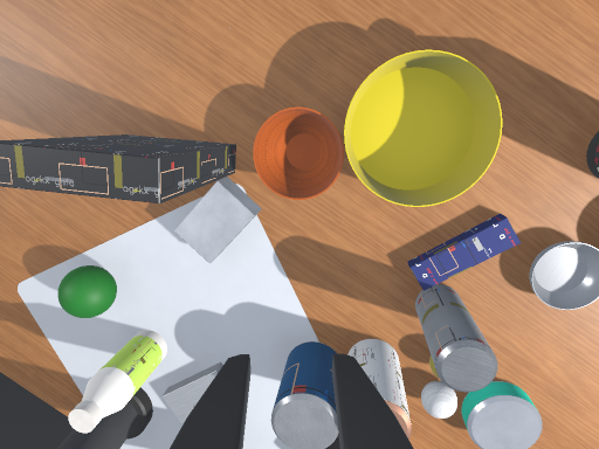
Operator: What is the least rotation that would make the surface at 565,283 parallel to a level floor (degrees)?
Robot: ~0 degrees
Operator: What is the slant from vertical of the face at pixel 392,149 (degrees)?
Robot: ~90 degrees
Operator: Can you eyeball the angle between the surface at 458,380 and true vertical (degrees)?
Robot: ~89 degrees
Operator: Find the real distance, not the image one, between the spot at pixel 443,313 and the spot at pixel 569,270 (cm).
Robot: ~16.9 cm
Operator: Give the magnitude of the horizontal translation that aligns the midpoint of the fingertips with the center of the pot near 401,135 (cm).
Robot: ~8.8 cm
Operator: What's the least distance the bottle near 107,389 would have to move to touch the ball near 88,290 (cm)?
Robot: ~5.2 cm
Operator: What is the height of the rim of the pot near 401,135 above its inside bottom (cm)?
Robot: ~6.5 cm
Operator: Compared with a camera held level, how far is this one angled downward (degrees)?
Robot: ~74 degrees
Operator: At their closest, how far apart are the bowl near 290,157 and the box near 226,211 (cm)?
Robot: ~4.0 cm
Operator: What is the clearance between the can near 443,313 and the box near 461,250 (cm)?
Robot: ~0.5 cm
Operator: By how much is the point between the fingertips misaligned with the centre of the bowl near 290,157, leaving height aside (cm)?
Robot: ~5.0 cm
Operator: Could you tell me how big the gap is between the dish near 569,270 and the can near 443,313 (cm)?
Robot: ~7.5 cm
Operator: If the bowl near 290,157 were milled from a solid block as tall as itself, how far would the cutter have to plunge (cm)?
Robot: ~4.8 cm
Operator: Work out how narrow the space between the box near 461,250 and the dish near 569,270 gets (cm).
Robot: ~2.6 cm
